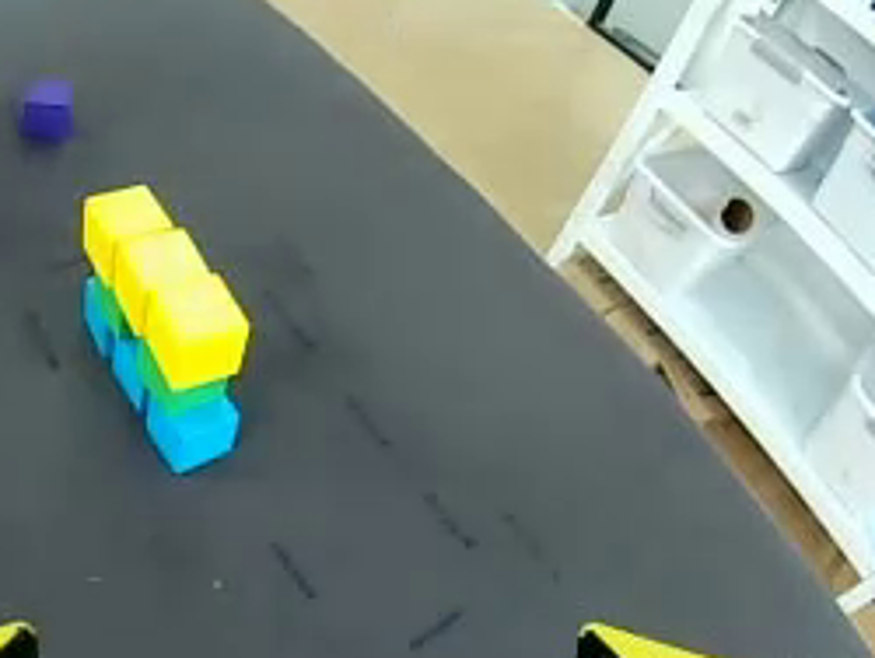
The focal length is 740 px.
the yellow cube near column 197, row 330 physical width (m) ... 0.04
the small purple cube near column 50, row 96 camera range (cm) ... 44
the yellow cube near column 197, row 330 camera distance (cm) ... 28
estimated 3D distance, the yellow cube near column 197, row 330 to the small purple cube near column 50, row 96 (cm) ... 27
